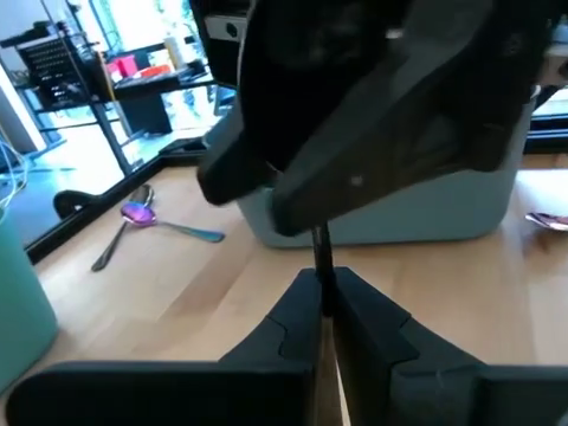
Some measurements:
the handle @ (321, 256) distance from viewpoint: 0.10 m.
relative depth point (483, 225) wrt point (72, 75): -1.79 m.
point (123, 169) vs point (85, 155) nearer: Point (123, 169).
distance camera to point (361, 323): 0.07 m.
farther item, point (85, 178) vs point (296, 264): Point (85, 178).
